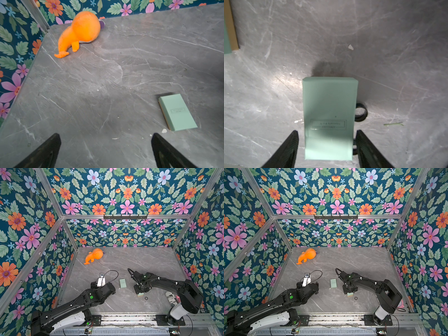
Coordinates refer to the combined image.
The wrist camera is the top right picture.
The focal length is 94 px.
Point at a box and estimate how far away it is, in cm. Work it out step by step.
Pixel: (329, 101)
Edge pixels: (303, 118), (354, 119)
Size in the image = sqrt((354 - 303)**2 + (119 - 118)**2) = 51 px
Real size ~ 4.8 cm
Depth = focal length * real size / size in the image = 94 * 4.8 / 51 = 8.8 cm
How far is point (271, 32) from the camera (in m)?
0.10
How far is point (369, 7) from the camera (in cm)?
8.7
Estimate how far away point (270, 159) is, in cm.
6.2
